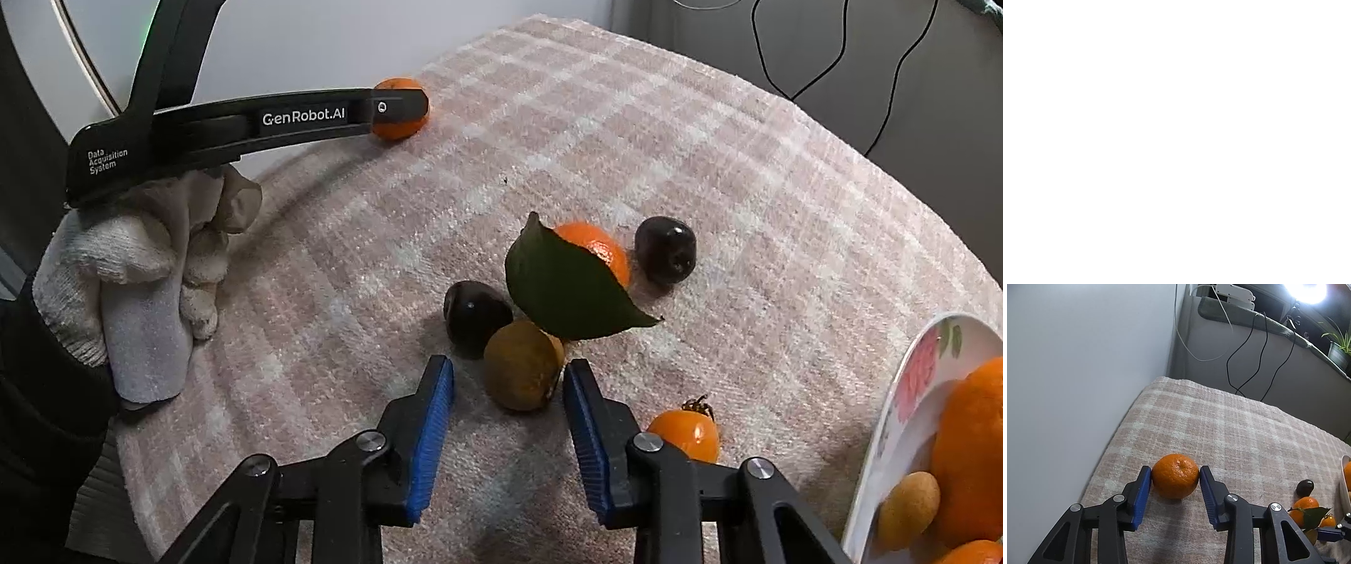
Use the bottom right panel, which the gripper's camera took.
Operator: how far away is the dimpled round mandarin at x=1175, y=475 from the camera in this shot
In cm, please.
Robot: Looks like 10.5 cm.
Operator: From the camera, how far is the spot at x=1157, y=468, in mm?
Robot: About 112 mm from the camera.
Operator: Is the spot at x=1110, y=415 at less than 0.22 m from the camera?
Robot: Yes
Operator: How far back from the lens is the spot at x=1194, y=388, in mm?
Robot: 251 mm or so.
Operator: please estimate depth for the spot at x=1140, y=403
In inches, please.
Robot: Somewhere near 8.2 in.
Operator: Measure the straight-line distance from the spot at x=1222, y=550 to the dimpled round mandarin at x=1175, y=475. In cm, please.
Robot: Roughly 7.8 cm in a straight line.
